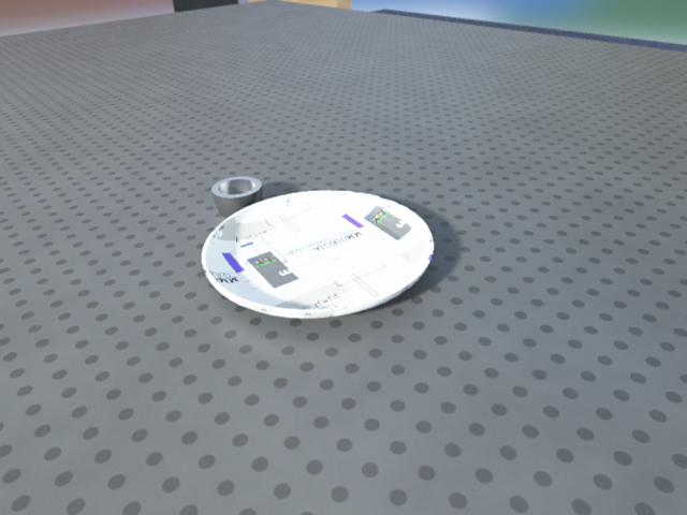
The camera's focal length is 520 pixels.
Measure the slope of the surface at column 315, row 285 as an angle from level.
0°
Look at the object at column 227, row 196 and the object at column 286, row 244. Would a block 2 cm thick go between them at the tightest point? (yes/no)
No
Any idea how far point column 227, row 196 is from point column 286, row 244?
6 cm
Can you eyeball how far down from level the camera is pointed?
33°
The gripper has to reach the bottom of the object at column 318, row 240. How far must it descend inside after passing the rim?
1 cm
